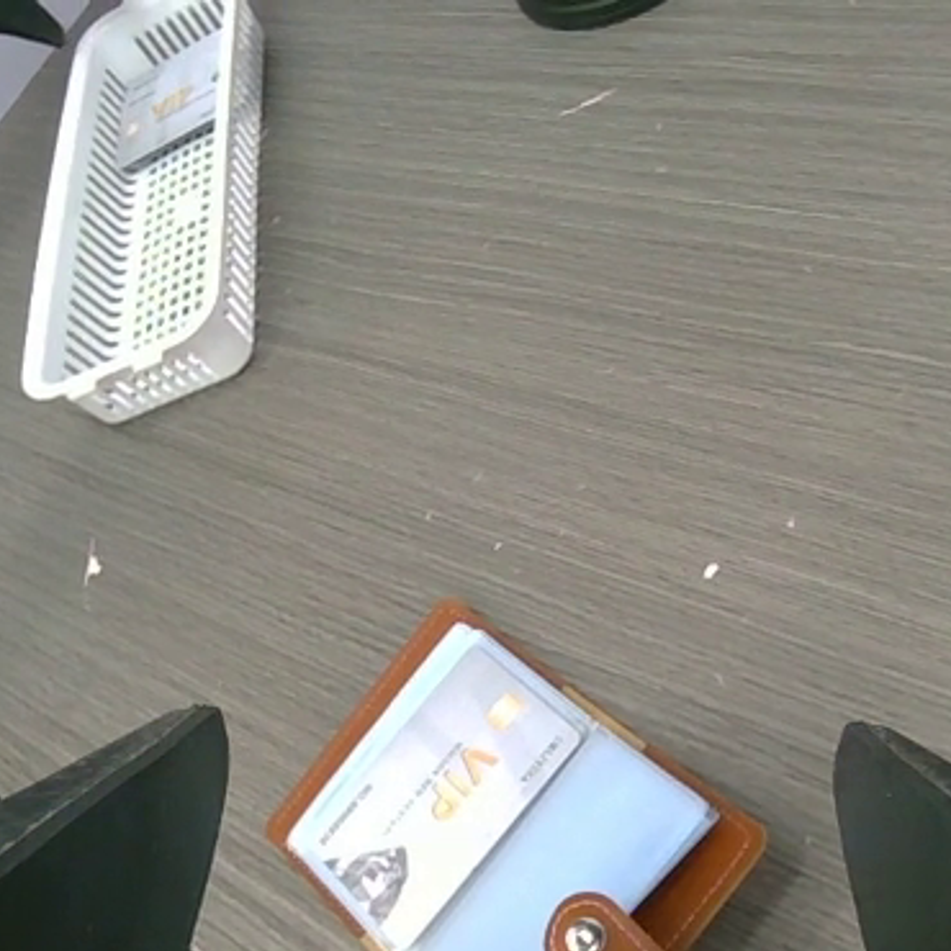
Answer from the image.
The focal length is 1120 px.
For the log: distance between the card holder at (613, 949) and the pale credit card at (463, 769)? It comes to 10.0 cm.
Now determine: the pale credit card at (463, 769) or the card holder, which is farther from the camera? The more distant is the pale credit card.
